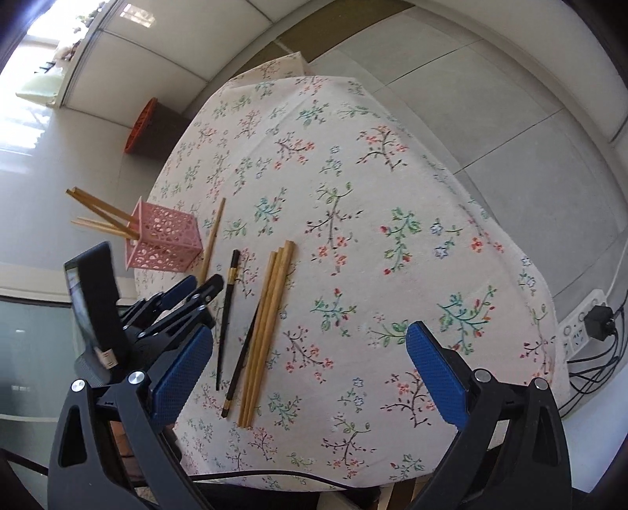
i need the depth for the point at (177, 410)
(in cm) Approximately 6.7 centimetres.
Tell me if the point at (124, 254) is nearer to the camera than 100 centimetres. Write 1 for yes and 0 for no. 1
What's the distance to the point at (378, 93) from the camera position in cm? Approximately 47.9 centimetres.
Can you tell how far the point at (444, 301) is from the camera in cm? Approximately 15.8 centimetres.
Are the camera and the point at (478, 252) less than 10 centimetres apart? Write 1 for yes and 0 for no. 0
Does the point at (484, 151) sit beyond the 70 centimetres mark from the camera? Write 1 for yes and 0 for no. 0
